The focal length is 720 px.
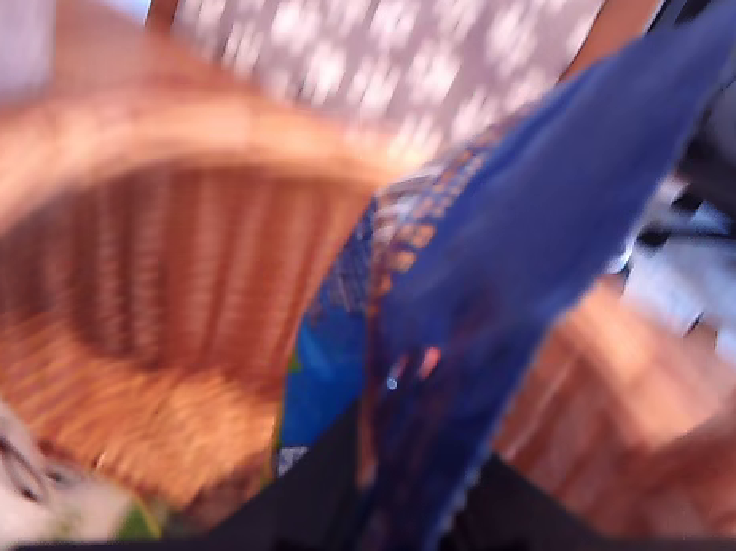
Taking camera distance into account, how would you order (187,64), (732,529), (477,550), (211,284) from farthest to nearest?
1. (187,64)
2. (211,284)
3. (732,529)
4. (477,550)

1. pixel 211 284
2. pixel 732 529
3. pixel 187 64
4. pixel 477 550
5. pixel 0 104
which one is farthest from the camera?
pixel 187 64

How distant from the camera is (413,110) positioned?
0.47 m

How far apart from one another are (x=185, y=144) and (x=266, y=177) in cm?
2.6

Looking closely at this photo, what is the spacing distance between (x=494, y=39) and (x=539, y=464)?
0.31 metres

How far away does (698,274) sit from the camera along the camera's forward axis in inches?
86.96

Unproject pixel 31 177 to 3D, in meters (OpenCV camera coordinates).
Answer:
(-0.075, -0.022, 0.161)

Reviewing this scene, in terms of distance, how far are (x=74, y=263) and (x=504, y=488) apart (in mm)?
150

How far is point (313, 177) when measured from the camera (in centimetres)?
21.0

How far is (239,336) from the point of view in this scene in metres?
0.25

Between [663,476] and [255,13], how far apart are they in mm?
442

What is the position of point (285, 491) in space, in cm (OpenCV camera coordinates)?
(-1.0, 2.7, 9.2)

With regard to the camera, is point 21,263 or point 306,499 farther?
point 21,263

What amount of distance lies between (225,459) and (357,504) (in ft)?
0.52

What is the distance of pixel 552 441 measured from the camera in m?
0.19

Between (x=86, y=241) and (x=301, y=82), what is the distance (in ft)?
1.09

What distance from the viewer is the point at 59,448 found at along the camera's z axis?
0.22m

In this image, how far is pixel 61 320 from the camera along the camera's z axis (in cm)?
21.2

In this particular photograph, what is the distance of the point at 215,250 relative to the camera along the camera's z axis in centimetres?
22.4

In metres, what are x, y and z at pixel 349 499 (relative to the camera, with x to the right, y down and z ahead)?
(-0.002, 0.028, 0.090)

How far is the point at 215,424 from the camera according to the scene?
0.807ft

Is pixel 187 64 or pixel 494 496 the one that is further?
pixel 187 64

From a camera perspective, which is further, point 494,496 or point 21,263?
point 21,263
